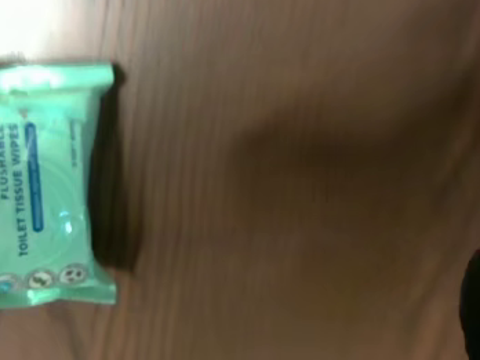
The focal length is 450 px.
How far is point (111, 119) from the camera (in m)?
0.234
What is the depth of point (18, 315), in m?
0.264
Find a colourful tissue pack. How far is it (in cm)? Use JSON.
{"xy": [14, 113], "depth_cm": 19.8}
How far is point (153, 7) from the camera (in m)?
0.220
